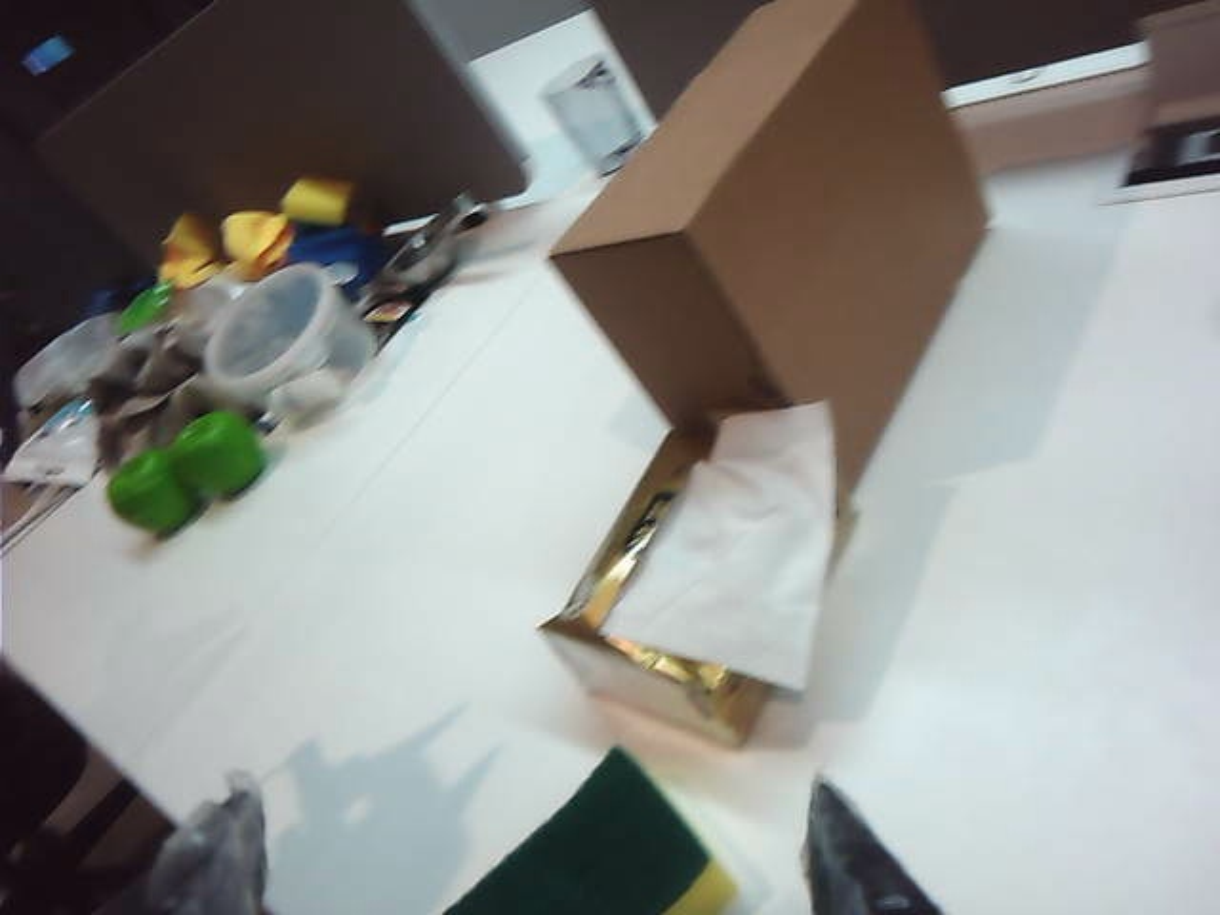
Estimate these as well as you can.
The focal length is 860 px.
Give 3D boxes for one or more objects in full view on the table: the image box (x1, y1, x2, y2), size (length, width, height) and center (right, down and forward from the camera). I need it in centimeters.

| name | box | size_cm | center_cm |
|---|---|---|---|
| small open cardboard box | [539, 433, 772, 745] | [13.1, 8.8, 6.4] | [4.6, 5.8, 40.8] |

